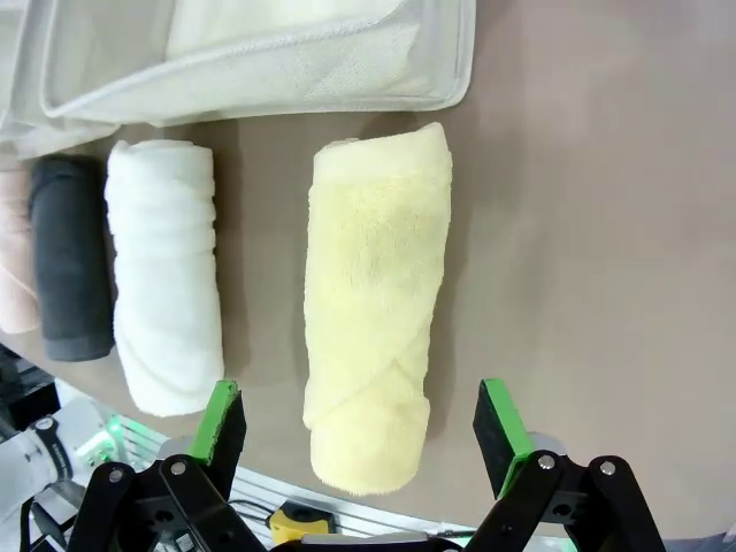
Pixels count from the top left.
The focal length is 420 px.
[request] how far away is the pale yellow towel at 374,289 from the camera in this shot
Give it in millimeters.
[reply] 216
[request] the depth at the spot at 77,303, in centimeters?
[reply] 33.2
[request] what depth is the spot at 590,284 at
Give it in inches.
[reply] 9.5
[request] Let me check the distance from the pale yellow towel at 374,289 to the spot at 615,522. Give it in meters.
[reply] 0.162
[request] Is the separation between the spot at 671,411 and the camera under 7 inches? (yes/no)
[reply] no
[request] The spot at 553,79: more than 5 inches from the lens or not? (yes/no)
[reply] yes
